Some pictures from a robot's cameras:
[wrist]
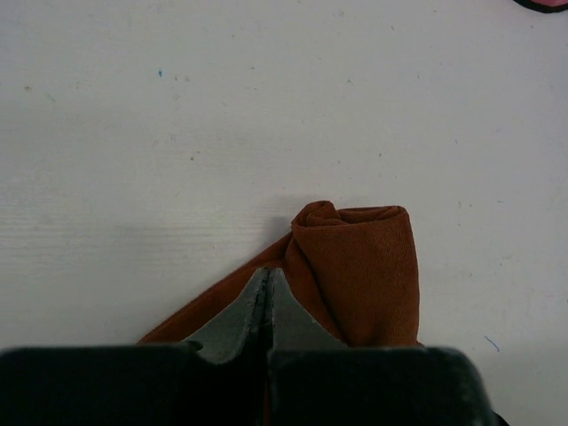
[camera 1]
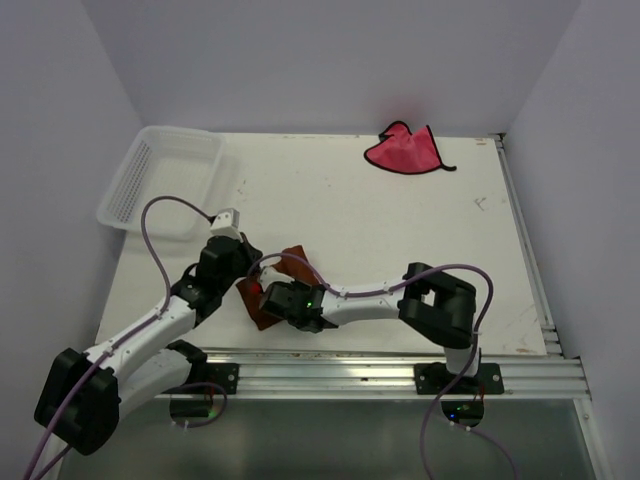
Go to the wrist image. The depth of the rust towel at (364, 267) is 22cm.
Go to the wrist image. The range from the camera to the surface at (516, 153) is 39cm.
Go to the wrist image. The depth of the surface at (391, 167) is 31cm.
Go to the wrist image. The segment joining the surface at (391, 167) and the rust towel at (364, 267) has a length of 13cm.
